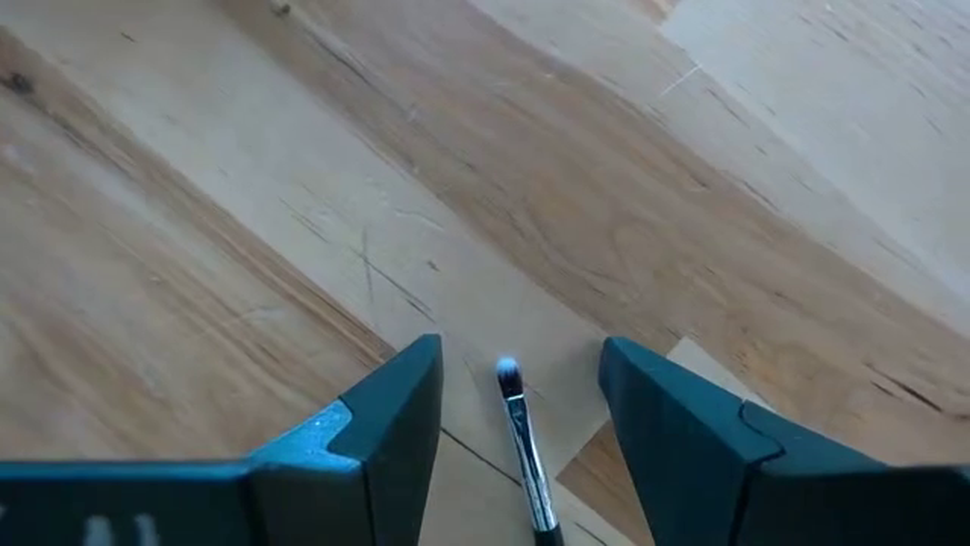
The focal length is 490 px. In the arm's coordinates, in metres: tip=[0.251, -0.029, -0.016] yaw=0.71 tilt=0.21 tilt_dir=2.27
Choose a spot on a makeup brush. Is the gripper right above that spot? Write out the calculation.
Makeup brush: at (523, 445)
Spot straight below the gripper: (534, 364)
Offset right in the image ≈ -0.003 m
Offset up in the image ≈ -0.013 m
Image right, in the arm's axes = (cos(yaw), sin(yaw)) = (cos(0.71), sin(0.71)) = (0.758, 0.652)
Image up, in the arm's axes = (-sin(yaw), cos(yaw)) = (-0.652, 0.758)
Move = offset right × image right + offset up × image up = -0.003 × (0.758, 0.652) + (-0.013) × (-0.652, 0.758) = (0.006, -0.012) m
New position = tip + move = (0.251, -0.029) + (0.006, -0.012) = (0.257, -0.041) m
Distance to move = √(0.006² + (-0.012)²) = 0.013 m
Lined up (within 0.02 m)? 0.013 < 0.02, so yes
